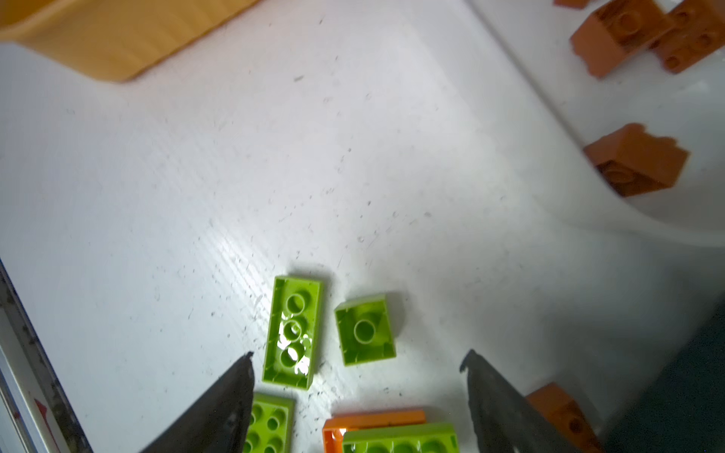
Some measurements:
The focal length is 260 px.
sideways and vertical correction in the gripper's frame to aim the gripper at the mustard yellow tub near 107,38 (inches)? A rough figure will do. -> Shift 7 inches left and 4 inches up.
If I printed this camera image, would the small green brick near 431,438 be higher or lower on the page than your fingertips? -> In the camera image, the small green brick near 431,438 appears lower than the fingertips.
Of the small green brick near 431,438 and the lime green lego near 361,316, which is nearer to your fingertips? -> The answer is the lime green lego.
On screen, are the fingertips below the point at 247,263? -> Yes.
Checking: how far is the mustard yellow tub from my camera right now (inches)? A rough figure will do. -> Maybe 7 inches.
